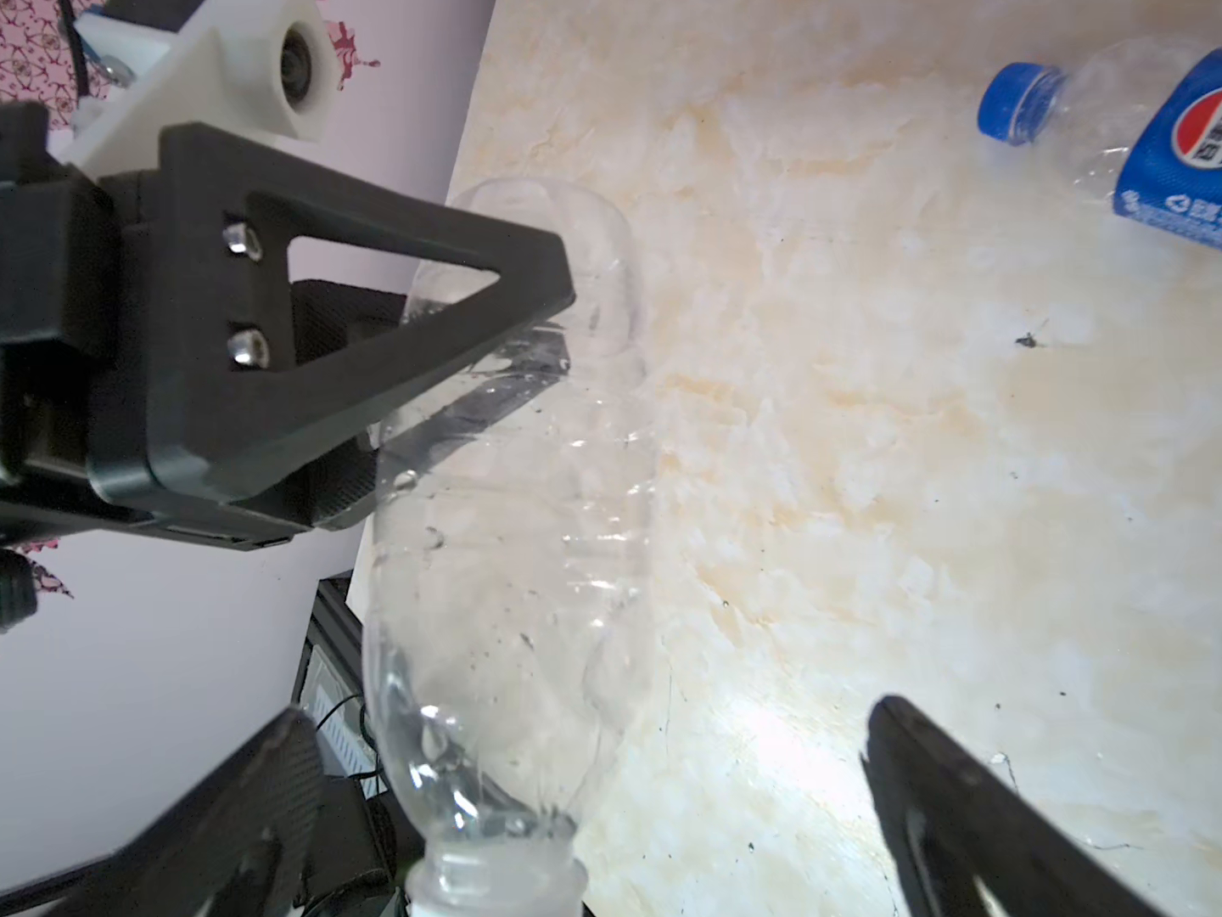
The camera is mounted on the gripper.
d(the blue cap at (1018, 97), the bottle at (1188, 153)) - 7.3 centimetres
object width the blue cap at (1018, 97) - 2.8 centimetres
the blue cap at (1018, 97) distance to camera - 25.6 centimetres
the bottle at (1188, 153) z-depth - 20.3 centimetres
